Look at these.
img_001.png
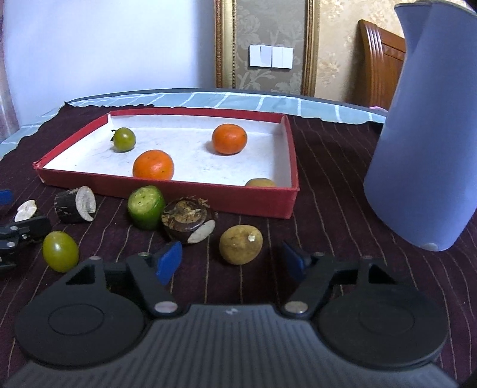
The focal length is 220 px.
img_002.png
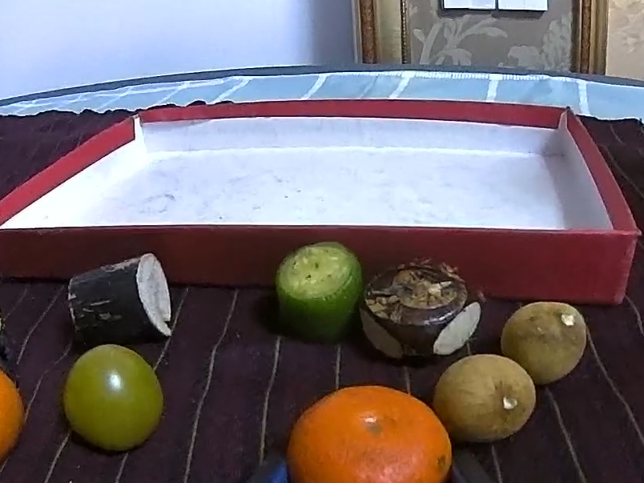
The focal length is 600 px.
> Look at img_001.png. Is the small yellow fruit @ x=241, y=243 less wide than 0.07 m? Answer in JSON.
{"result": true}
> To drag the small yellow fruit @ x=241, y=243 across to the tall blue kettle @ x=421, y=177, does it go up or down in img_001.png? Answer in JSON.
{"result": "up"}
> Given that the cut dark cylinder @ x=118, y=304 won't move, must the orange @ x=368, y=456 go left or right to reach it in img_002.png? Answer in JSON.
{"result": "left"}
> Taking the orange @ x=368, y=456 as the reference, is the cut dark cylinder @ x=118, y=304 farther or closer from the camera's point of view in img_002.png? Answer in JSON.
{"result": "farther"}
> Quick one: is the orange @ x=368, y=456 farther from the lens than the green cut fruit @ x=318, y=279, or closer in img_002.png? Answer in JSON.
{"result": "closer"}
